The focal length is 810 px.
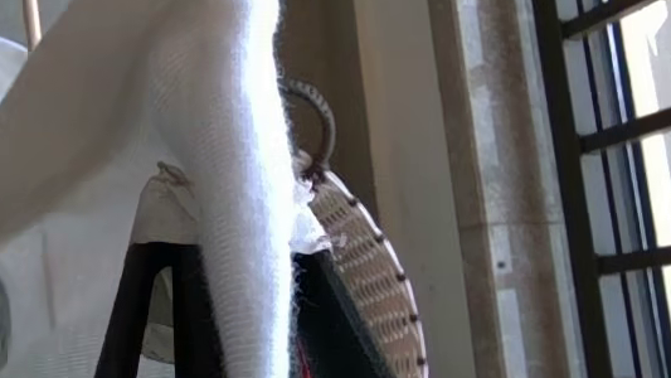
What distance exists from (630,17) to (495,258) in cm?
30.0

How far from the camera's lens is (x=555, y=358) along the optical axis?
0.94m

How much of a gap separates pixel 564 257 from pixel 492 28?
27.2 centimetres

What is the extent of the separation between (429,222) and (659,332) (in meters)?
0.26

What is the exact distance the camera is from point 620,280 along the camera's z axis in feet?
3.04

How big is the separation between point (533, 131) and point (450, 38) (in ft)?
0.46

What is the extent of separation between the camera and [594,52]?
0.99m

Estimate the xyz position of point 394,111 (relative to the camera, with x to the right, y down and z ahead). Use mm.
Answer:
(69, -98, 1086)

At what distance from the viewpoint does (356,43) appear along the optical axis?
45.69 inches

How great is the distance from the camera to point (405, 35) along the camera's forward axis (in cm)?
107.0

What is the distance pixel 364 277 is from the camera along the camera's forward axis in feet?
2.63

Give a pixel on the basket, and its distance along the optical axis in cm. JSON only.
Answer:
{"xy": [383, 275], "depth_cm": 79.0}

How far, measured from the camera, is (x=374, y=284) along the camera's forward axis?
2.615ft

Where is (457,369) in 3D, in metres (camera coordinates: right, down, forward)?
(0.133, 0.205, 0.967)

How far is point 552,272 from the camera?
0.96 metres
